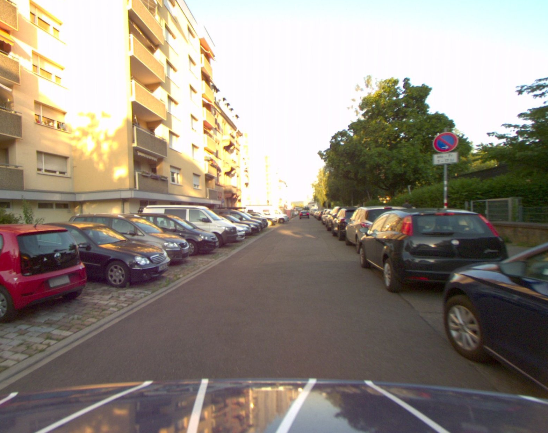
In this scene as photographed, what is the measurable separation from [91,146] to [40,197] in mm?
4534

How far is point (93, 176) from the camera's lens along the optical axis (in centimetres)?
1746

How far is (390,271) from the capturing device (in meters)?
6.21

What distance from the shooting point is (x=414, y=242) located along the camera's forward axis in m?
5.79

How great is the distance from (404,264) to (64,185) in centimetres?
1847

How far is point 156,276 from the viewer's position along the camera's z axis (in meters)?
6.83

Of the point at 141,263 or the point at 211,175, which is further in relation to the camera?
the point at 211,175

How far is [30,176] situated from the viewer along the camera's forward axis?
47.7ft

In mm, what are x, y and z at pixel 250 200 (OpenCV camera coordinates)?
(-4358, -2506, 51565)

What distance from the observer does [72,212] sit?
57.5 ft

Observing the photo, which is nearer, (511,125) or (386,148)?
(511,125)

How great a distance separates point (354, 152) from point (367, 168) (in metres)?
3.61

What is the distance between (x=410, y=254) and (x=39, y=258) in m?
6.68

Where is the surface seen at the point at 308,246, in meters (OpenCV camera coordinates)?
(1.30, 1.33, 14.67)

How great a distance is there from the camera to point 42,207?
15.7m

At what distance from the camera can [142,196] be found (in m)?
17.4

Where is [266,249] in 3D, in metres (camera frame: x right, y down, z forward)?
(-0.49, 1.48, 14.34)

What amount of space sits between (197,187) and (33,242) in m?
26.6

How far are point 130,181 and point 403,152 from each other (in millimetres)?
21112

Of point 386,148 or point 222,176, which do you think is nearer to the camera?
point 386,148

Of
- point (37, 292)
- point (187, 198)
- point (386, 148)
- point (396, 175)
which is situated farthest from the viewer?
point (386, 148)

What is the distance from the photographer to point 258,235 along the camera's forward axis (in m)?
22.5

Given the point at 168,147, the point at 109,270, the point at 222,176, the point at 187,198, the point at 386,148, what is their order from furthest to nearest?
the point at 222,176 → the point at 386,148 → the point at 187,198 → the point at 168,147 → the point at 109,270
